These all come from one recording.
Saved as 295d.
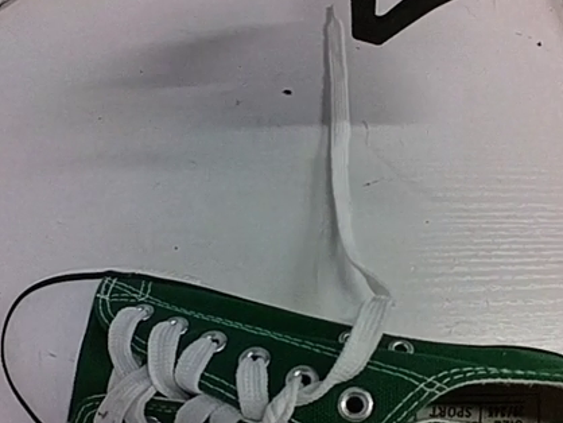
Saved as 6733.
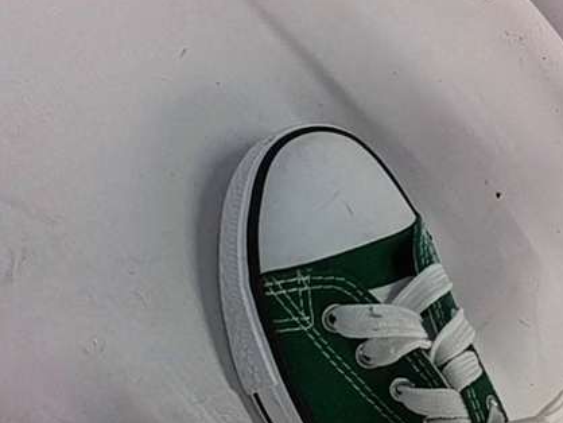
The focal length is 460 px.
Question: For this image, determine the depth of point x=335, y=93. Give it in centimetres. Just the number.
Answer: 24.4

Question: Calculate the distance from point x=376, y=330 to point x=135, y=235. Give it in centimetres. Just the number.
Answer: 9.5

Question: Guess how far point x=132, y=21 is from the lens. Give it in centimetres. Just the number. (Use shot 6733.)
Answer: 20.9

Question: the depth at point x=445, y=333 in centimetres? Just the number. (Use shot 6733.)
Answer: 14.0

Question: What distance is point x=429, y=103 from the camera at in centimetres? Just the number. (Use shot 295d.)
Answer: 23.9

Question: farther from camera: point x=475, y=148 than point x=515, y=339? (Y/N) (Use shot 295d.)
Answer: Y.

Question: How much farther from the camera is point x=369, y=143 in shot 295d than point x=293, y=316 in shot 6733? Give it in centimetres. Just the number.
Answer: 8.7

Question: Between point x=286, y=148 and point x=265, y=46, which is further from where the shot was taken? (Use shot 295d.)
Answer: point x=265, y=46

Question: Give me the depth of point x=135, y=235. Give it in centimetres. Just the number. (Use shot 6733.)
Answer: 16.8

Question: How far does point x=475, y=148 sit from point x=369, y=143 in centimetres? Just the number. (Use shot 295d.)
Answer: 5.6

